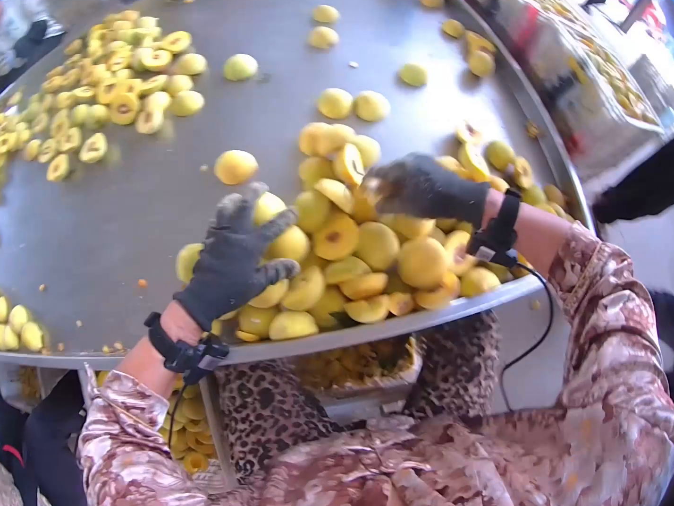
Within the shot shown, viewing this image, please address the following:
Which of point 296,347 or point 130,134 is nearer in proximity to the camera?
point 296,347

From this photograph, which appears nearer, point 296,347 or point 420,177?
point 420,177

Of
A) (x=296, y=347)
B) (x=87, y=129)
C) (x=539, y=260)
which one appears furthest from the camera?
(x=87, y=129)

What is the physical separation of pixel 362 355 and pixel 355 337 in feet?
1.065

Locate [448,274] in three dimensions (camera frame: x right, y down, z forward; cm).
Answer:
(15.3, 3.0, 37.7)

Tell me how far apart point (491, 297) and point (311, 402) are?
1.142ft

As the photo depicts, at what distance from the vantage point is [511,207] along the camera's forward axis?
11.16 inches

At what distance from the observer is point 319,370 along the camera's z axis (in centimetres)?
64.5

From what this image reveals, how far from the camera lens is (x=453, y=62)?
565mm

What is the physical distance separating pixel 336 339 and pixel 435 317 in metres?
0.140

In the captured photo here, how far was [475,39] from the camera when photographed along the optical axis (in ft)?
1.822

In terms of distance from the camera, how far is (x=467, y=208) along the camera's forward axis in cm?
29.3

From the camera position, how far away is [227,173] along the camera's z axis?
436 mm

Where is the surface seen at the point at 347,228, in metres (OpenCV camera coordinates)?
(0.014, -0.033, 0.392)

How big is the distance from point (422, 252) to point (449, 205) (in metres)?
0.091

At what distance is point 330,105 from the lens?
18.85 inches

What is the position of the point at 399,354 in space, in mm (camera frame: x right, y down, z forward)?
(158, 249, 679)

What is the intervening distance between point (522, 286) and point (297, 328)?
14.63 inches

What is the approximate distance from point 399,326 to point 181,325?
0.880ft

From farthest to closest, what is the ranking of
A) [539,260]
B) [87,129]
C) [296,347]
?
[87,129]
[296,347]
[539,260]

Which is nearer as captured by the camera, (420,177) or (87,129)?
(420,177)

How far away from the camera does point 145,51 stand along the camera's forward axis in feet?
1.499

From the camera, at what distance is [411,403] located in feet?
1.537
